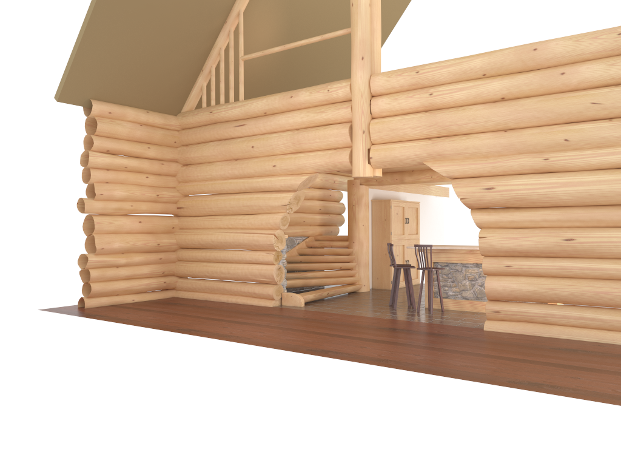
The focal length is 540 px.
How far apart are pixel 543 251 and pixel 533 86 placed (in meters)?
2.54

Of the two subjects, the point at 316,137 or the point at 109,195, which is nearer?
the point at 316,137

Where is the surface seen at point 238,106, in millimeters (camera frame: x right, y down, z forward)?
(-1602, -2796, 11891)

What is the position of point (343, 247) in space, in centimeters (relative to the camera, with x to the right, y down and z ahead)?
(87, 39, 1420)

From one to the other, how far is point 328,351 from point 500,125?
178 inches

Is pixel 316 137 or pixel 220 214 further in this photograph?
pixel 220 214

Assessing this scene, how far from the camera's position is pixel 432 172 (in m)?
12.7

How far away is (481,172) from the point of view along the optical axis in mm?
8749

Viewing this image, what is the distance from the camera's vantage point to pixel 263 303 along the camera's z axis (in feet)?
37.4

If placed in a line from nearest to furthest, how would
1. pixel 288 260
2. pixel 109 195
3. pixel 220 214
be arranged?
1. pixel 109 195
2. pixel 220 214
3. pixel 288 260

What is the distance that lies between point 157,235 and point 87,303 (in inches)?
89.1

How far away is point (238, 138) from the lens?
1210 cm

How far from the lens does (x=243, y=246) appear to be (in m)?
11.8

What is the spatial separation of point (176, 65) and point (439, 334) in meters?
8.26

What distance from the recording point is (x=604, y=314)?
7680 millimetres

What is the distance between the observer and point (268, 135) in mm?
11404

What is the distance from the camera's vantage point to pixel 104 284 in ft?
37.8

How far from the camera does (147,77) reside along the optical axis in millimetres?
11829

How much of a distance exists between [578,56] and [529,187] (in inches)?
79.4

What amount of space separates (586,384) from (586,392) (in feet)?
0.98

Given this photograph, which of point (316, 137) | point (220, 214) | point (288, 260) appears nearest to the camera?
point (316, 137)

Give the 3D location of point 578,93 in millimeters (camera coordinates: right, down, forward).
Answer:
(3937, -2055, 7908)

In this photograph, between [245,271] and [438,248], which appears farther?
[245,271]
